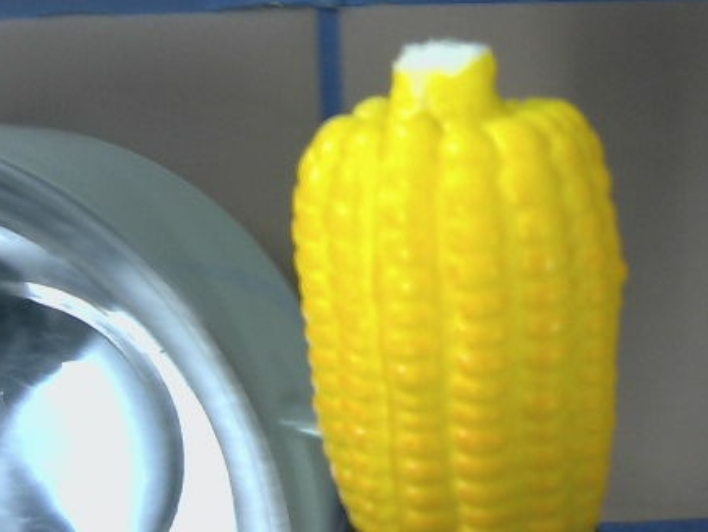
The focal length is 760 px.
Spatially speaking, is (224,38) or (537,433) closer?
(537,433)

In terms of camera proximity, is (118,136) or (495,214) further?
(118,136)

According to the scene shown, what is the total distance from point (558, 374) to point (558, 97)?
0.23m

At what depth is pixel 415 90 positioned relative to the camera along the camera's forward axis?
0.11 metres

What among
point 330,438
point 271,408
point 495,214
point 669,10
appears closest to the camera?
point 495,214

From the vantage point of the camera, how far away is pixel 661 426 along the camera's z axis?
331mm

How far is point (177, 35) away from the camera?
322 millimetres

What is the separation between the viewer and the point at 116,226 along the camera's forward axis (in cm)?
20.8

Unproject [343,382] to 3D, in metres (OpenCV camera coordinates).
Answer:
(-0.002, 0.018, 0.115)

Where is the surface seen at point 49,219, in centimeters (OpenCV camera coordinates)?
(-8.1, -1.2, 20.7)

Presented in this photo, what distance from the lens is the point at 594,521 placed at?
120 millimetres

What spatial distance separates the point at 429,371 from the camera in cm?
10.6

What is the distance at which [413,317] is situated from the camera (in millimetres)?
104

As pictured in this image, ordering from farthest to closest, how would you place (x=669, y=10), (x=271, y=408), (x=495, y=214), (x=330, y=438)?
1. (x=669, y=10)
2. (x=271, y=408)
3. (x=330, y=438)
4. (x=495, y=214)

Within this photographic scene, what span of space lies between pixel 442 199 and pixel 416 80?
1.8 centimetres

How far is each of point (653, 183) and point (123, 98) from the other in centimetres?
22.9

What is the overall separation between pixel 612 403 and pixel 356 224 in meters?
0.05

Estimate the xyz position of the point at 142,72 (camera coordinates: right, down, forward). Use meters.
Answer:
(-0.089, -0.082, 0.324)

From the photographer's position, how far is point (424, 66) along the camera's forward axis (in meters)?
0.11

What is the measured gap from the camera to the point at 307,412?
0.736 ft

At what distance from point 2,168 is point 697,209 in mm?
267

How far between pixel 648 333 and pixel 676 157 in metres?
0.08

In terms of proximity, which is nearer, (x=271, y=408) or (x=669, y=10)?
(x=271, y=408)
